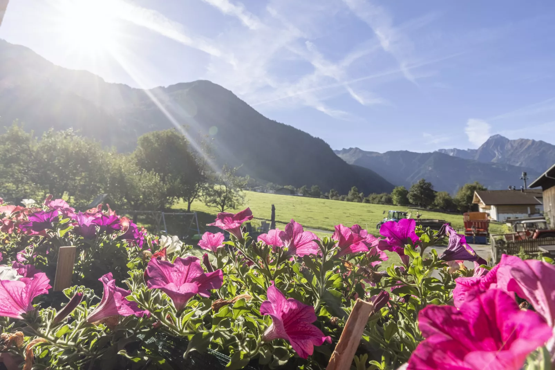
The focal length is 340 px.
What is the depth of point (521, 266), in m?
0.35
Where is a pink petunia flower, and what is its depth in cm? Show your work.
Position in the image: (182, 279)
Opposite edges: (147, 275), (221, 284)
Span in pixels = √((221 − 147)² + (284 − 275)²) = 75 px
Physical span ≈ 8.0 cm
Distance from the camera = focal length × physical span / span in pixels = 340 × 8.0 / 75 = 36.3 cm
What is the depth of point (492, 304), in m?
0.34
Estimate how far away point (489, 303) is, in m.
0.34
